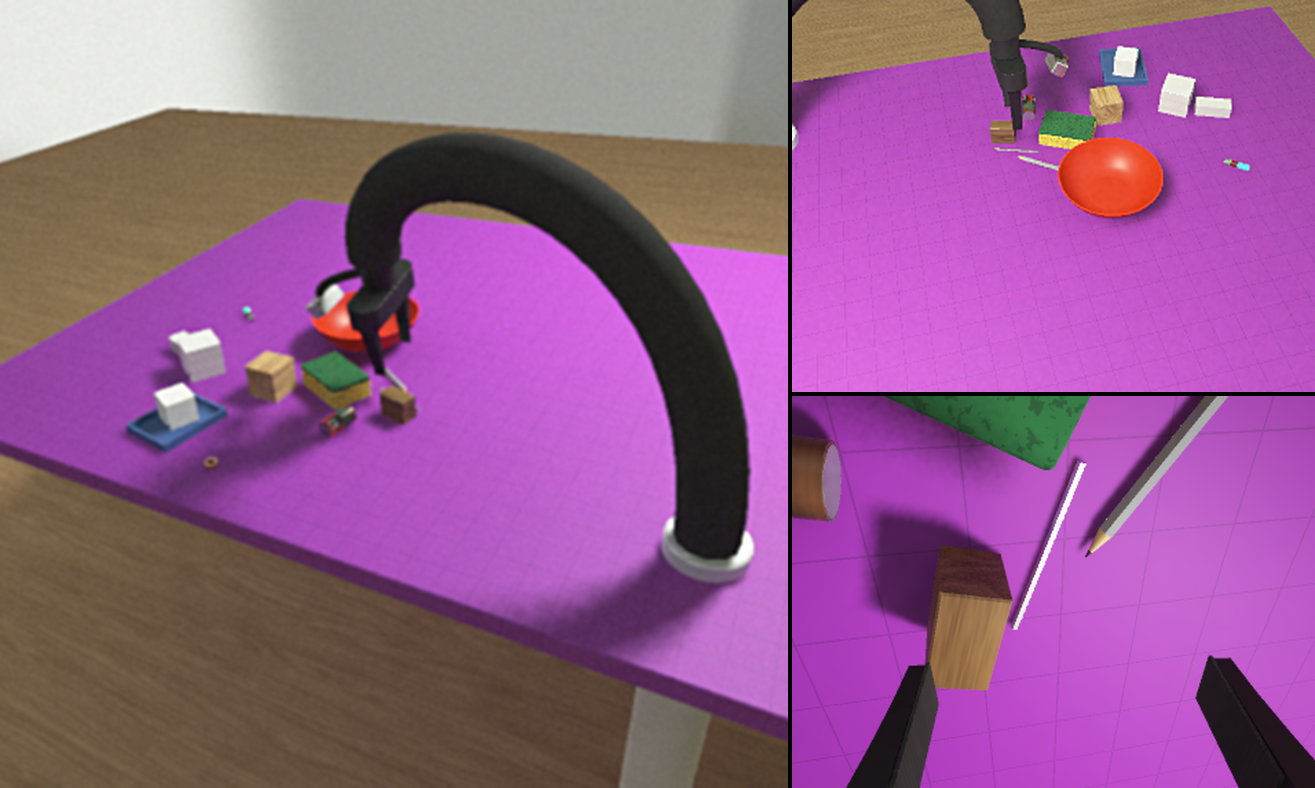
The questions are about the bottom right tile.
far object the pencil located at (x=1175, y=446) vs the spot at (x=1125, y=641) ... The spot at (x=1125, y=641).
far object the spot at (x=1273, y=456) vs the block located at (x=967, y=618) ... The spot at (x=1273, y=456).
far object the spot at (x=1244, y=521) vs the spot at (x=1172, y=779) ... The spot at (x=1172, y=779).
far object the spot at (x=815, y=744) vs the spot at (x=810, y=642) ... The spot at (x=815, y=744).
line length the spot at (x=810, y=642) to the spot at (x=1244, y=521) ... 8.2 inches.
